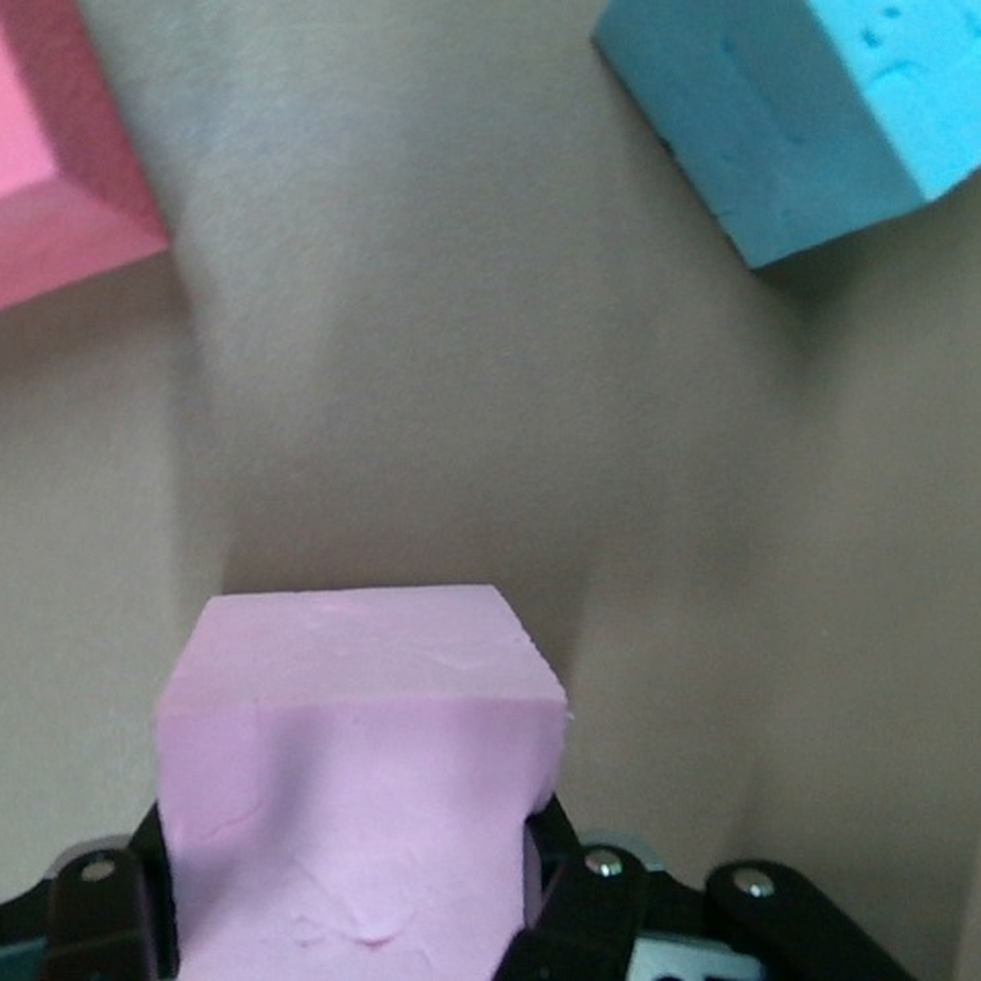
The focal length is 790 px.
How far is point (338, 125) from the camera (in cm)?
16.6
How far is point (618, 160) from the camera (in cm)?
16.9
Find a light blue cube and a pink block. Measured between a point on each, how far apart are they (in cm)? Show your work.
Light blue cube: at (816, 117), depth ≈ 12.5 cm
Pink block: at (362, 740), depth ≈ 11.5 cm
Offset in the image plane ≈ 12.0 cm
Depth offset = 12.5 - 11.5 = 1.0 cm
Straight-line distance = √(offset in the image plane² + depth offset²) = √(12.0² + 1.0²) = 12.0 cm
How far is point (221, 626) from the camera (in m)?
0.147
